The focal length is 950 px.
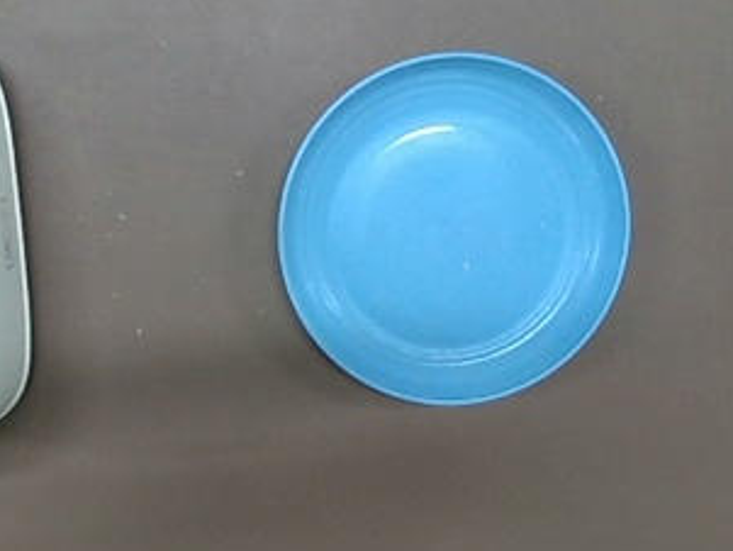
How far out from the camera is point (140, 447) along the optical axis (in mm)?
560

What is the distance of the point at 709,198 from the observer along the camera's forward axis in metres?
0.574

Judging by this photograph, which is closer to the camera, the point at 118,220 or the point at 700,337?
the point at 118,220

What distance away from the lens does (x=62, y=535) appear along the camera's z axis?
563mm

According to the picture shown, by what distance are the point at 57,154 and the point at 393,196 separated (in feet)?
0.639

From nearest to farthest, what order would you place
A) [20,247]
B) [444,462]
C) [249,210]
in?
[20,247] < [249,210] < [444,462]

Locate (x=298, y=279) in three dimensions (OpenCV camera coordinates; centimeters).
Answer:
(-4.0, 0.2, 53.6)

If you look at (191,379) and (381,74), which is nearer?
(381,74)

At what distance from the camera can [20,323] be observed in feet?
1.665

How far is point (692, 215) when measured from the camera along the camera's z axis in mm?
575

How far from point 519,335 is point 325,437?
13.1 centimetres

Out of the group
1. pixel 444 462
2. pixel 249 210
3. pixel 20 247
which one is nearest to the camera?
pixel 20 247

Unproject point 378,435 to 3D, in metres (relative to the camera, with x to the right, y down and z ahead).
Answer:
(0.006, 0.097, 0.575)

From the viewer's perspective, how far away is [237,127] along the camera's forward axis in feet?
1.767

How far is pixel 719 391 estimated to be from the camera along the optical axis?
1.946ft

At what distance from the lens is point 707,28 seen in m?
0.559

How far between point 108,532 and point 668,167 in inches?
15.74

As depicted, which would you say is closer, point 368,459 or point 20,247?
point 20,247

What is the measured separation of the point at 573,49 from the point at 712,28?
81mm

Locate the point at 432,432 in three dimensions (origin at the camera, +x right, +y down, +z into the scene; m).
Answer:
(0.038, 0.095, 0.578)

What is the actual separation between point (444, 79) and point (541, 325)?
0.153 meters

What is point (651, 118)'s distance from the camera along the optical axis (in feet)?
1.850

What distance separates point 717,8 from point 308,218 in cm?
26.2
